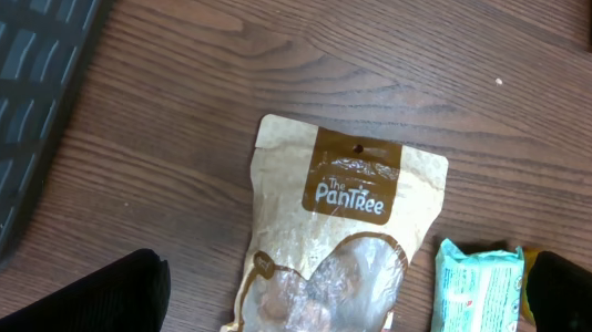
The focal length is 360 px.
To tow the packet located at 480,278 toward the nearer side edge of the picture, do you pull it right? yes
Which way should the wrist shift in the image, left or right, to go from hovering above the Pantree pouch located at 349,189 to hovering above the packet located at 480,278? right
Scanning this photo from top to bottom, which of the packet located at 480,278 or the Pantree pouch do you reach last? the packet
